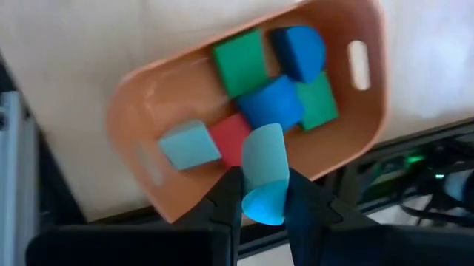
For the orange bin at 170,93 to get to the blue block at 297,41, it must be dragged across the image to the right.
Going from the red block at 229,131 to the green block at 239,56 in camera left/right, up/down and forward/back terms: 0.3 in right, 1.9 in up and 0.8 in back.
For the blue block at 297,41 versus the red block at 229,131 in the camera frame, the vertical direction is up.
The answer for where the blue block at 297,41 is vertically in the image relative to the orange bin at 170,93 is up.
